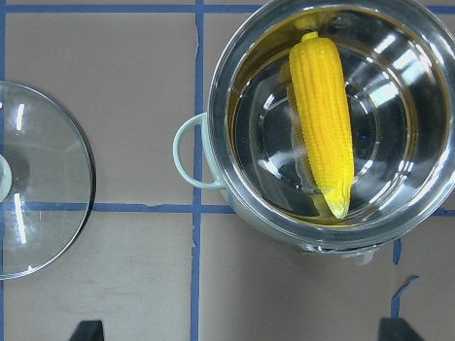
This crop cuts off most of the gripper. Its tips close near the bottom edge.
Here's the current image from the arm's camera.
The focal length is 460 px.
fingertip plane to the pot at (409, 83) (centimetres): 32.3
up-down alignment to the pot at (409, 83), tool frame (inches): up by 4.4
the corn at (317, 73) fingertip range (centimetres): 35.2
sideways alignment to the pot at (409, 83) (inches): right by 7.1
